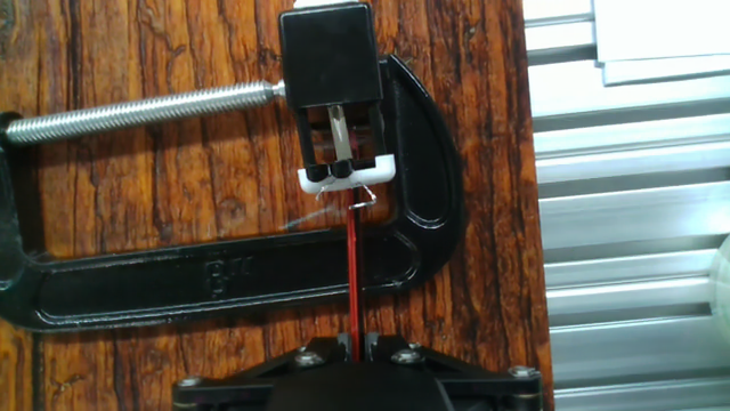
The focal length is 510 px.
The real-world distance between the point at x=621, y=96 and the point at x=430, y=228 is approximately 5.5 inches.
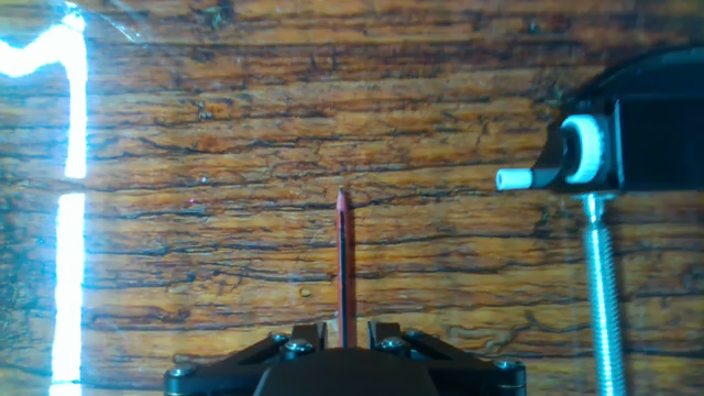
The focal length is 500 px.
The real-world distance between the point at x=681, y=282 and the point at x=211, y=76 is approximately 12.2 inches.
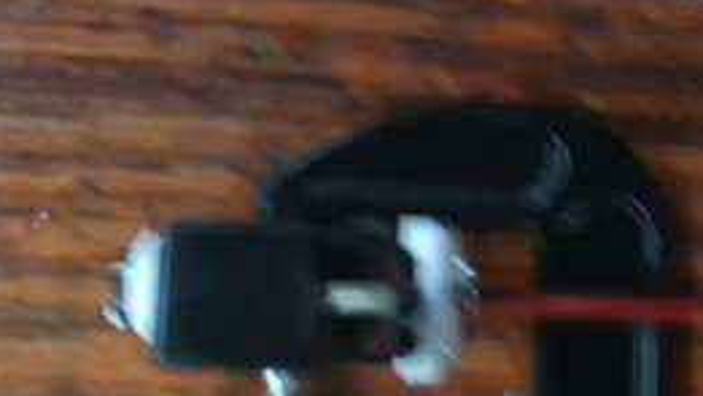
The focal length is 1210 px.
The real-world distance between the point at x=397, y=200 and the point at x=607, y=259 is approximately 2.9 inches.
